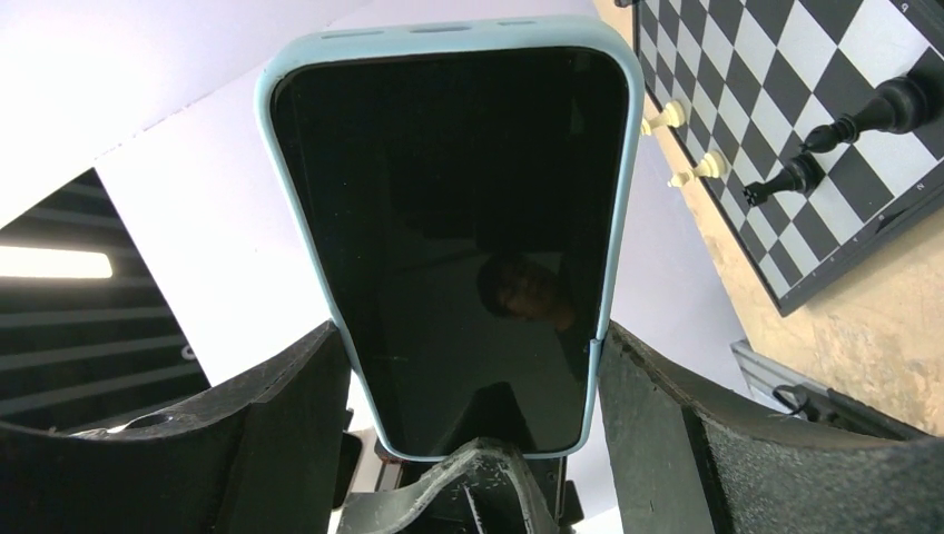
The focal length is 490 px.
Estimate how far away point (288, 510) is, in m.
0.09
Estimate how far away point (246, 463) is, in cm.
7.6
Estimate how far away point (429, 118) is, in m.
0.10
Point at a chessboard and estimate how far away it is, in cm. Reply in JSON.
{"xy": [768, 66], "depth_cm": 29.0}
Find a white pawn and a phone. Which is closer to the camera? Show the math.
White pawn: at (713, 167), depth: about 42.1 cm
Phone: at (450, 130), depth: about 9.7 cm
Compare the depths: 9.7 < 42.1
Answer: phone
